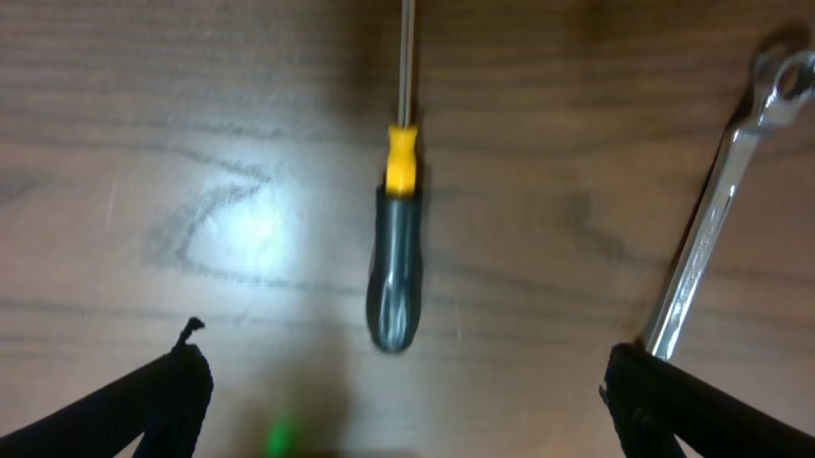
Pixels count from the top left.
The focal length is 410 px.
Question: Please tell me the depth of the black handle at x=395, y=286 as seen from the camera. (Unit: centimetres) Return JSON.
Answer: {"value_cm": 16.5}

Question: Can you tell whether the black handle at x=395, y=286 is broader than 3 cm? Return JSON.
Answer: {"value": false}

